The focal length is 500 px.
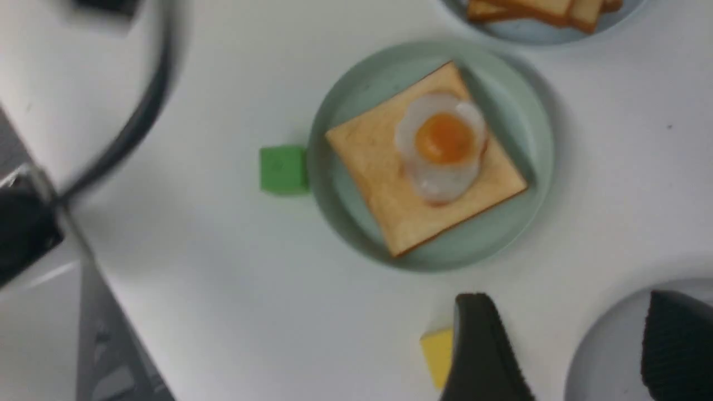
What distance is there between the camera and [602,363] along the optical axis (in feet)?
1.154

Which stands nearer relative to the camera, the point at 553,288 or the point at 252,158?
the point at 553,288

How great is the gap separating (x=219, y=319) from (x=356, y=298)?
0.118 metres

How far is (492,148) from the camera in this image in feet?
1.233

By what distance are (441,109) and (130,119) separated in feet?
0.928

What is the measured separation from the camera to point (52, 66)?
49.3cm

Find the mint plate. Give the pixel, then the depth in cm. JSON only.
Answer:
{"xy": [501, 239], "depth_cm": 37.5}

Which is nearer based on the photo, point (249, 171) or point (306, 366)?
point (306, 366)

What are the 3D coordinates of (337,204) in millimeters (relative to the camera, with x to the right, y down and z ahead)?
(-24, -4, 408)

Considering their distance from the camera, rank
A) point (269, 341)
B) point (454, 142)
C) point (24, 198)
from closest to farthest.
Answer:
point (454, 142)
point (269, 341)
point (24, 198)

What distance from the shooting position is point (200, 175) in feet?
1.455

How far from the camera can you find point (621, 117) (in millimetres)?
380

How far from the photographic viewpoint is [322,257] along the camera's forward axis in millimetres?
411

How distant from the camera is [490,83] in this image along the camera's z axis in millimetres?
400

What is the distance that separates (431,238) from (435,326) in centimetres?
6.7

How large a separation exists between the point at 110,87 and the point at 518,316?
0.415 metres

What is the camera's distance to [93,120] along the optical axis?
18.65 inches

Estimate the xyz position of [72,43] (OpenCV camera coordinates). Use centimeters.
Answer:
(-28.6, -16.2, 49.3)

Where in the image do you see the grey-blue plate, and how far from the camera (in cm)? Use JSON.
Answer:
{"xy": [607, 345], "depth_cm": 35.2}
